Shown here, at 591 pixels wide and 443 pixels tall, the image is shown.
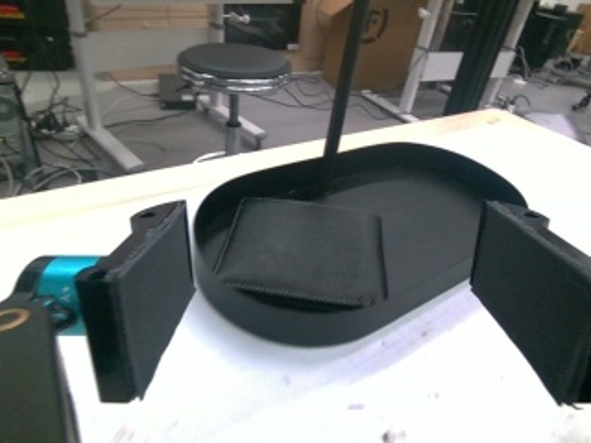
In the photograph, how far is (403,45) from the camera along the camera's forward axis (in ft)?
8.161

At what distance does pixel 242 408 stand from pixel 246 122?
5.997 ft

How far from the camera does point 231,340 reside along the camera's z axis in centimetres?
23.6

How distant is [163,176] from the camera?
378 millimetres

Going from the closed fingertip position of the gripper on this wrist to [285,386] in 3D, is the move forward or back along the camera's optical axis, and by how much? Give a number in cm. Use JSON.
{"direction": "forward", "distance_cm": 10.3}

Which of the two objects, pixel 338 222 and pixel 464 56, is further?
pixel 464 56

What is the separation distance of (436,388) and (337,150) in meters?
0.207

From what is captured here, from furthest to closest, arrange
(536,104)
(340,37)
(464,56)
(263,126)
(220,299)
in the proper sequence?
(536,104)
(340,37)
(263,126)
(464,56)
(220,299)

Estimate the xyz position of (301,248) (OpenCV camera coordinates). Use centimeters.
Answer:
(0.5, 1.9, 28.8)

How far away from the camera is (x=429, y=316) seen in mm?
269

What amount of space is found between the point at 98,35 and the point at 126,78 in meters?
0.779

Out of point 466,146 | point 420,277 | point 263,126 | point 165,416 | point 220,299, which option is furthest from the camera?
point 263,126

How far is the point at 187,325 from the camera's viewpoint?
0.787ft

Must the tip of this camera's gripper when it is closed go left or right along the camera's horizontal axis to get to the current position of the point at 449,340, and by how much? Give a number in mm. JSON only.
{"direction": "right", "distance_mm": 88}

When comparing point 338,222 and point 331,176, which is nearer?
point 338,222

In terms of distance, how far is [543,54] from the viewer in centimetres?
355.0

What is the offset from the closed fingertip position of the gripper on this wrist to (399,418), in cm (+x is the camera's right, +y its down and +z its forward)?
(4.5, 9.6, 9.6)

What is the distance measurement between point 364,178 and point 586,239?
21.3 cm

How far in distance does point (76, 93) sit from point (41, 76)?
0.344 meters

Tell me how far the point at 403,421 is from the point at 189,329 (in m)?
0.130

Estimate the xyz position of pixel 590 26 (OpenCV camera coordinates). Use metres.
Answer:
(2.672, -1.769, 3.595)

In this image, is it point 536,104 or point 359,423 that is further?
point 536,104

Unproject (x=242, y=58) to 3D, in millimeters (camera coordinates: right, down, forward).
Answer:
(-148, -458, 1122)

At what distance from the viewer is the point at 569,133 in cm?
182.0

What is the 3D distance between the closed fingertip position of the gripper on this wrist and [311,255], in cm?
16.9

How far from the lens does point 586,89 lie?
326.0 cm

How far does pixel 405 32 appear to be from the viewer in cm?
244.0
